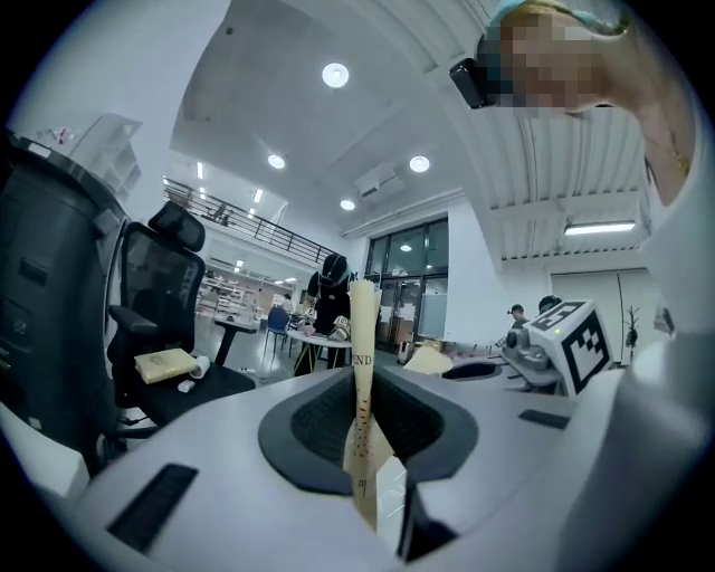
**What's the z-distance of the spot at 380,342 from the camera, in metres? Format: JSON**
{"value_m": 4.616}

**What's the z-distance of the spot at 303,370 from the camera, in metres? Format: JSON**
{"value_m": 1.341}

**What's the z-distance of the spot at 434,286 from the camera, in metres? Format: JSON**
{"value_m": 4.053}

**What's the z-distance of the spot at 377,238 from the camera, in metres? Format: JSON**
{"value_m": 5.929}

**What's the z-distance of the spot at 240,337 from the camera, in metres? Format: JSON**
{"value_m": 2.710}

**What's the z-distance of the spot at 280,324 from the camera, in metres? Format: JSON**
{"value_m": 2.518}

